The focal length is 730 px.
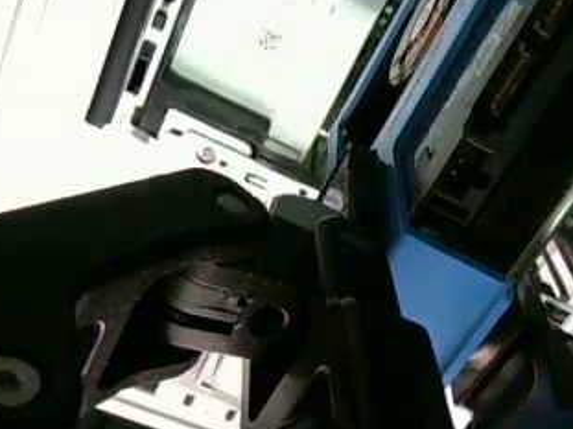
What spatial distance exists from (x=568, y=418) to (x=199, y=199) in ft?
0.202

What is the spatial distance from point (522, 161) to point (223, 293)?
5.6 centimetres

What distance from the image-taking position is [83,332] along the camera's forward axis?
9.0 centimetres

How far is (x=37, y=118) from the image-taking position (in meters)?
0.545

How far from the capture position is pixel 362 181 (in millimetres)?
143

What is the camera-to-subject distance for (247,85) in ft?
1.170

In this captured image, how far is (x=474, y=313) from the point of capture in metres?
0.125

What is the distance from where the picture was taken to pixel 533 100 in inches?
4.77

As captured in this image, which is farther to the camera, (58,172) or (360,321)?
(58,172)

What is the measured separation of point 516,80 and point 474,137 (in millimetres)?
12

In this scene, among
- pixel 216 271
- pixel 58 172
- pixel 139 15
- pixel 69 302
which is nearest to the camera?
pixel 69 302

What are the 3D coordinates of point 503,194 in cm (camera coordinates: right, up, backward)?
(3.8, 0.4, -12.5)

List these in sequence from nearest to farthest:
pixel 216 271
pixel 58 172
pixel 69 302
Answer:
pixel 69 302 → pixel 216 271 → pixel 58 172

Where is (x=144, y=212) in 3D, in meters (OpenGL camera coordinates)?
(-0.018, 0.000, -0.099)

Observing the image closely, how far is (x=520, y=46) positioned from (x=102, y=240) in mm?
74

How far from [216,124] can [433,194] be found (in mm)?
237

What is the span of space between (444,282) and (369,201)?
0.022 metres

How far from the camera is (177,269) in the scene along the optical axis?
10.2cm

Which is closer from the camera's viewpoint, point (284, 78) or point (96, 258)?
point (96, 258)

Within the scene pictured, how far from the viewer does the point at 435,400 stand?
0.272 ft

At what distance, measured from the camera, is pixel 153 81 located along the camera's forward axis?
13.79 inches

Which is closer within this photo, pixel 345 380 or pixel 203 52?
pixel 345 380

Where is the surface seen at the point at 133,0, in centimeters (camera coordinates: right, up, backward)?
(-6.4, 9.0, -33.1)
